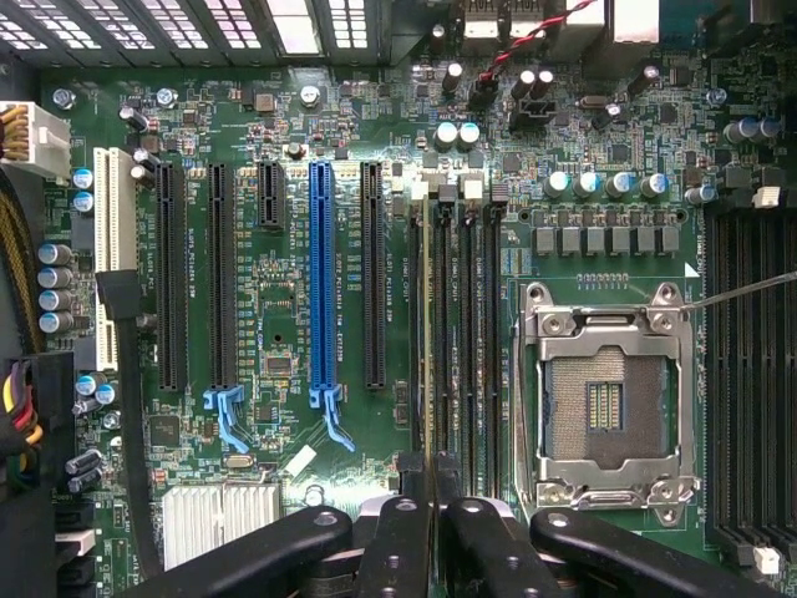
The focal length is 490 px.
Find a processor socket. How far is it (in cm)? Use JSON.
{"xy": [613, 368], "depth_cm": 20.3}
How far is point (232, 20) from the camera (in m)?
0.17
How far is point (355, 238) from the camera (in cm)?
20.4
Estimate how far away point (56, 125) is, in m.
0.19
